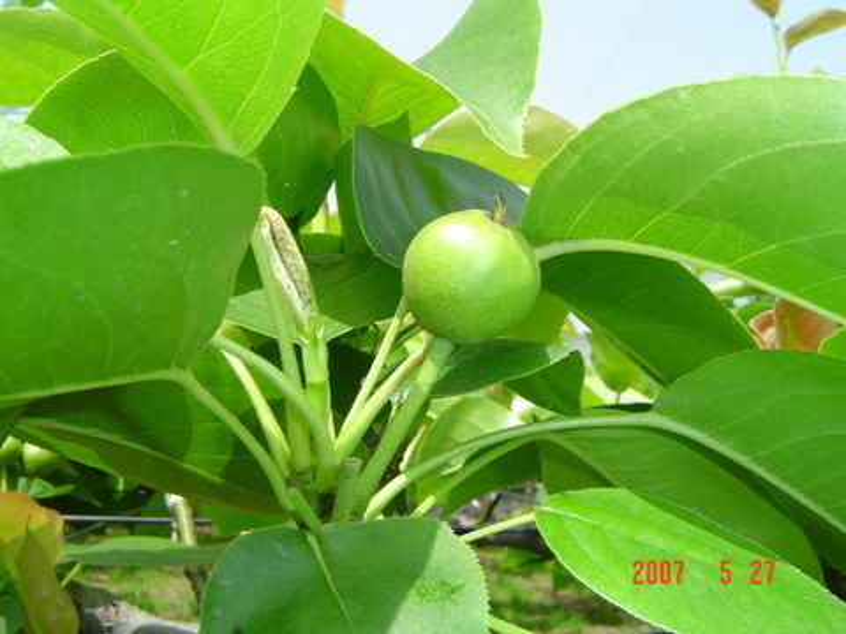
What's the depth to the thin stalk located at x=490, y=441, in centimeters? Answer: 27.4
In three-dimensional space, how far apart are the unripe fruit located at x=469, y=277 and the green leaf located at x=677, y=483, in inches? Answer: 3.4
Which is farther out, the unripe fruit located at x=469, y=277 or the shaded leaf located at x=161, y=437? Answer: shaded leaf
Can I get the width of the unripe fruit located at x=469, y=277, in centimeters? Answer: 2.6
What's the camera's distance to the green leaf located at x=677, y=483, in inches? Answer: 11.9
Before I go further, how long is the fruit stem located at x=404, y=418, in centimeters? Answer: 3.9
